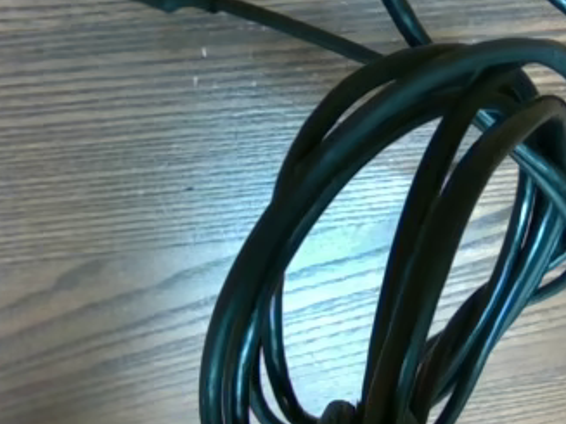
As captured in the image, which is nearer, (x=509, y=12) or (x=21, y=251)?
(x=509, y=12)

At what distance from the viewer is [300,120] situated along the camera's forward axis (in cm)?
21.5

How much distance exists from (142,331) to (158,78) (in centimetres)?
12.0

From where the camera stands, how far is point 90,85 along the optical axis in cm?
21.0

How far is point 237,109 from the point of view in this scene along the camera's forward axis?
214 millimetres

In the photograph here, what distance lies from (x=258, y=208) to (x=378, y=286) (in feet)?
0.222

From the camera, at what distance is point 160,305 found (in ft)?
0.858

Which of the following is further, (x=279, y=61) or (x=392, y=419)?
(x=279, y=61)

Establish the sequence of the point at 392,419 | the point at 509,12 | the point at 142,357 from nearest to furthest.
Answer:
the point at 392,419
the point at 509,12
the point at 142,357

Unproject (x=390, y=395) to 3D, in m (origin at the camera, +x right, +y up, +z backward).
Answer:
(0.016, -0.028, -0.083)

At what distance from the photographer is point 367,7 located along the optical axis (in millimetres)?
194

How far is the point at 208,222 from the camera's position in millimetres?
239

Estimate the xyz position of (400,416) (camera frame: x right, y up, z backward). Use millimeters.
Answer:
(18, -30, -81)

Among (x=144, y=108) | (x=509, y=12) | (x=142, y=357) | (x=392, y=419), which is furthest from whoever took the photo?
(x=142, y=357)

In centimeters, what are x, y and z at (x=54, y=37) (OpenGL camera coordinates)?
(-7.4, 5.7, -20.2)

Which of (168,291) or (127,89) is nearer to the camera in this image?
(127,89)

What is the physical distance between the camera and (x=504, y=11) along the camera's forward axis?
19.3cm

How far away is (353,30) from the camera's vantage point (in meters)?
0.198

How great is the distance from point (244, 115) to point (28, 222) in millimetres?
97

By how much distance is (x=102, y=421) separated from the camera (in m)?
0.301

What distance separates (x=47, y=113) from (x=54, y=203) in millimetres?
37

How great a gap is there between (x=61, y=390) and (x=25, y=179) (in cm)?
11.5
